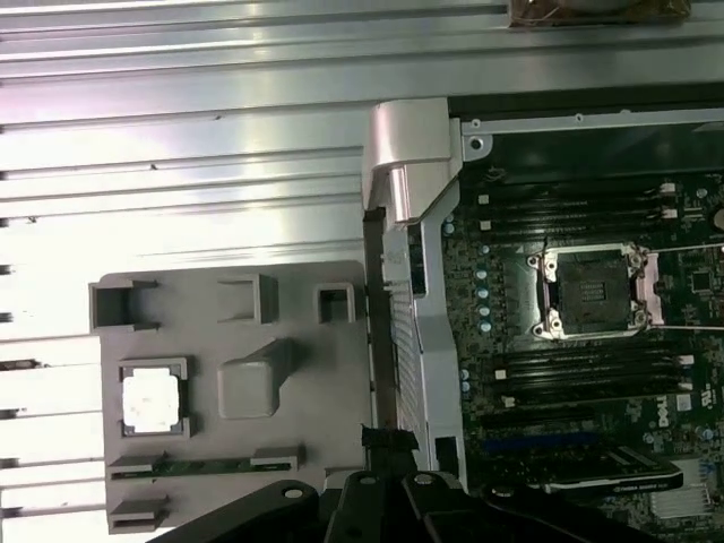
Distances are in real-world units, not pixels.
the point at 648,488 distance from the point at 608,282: 15.2cm
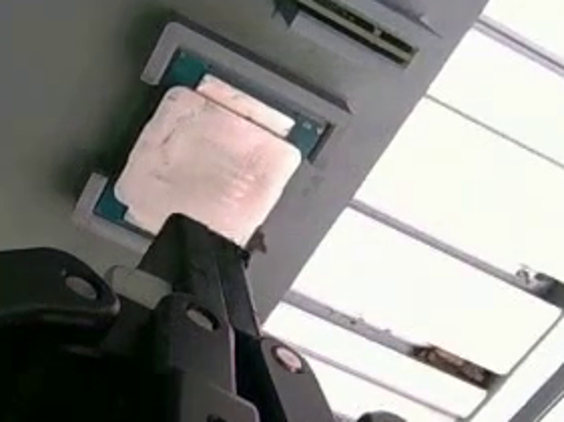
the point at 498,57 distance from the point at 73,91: 12.1cm
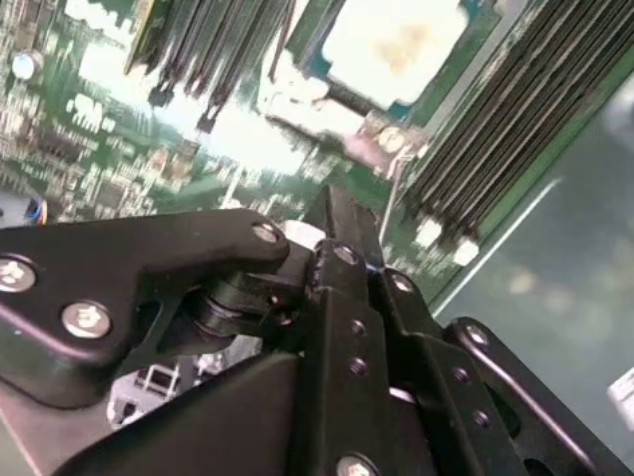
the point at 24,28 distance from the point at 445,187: 18.4cm
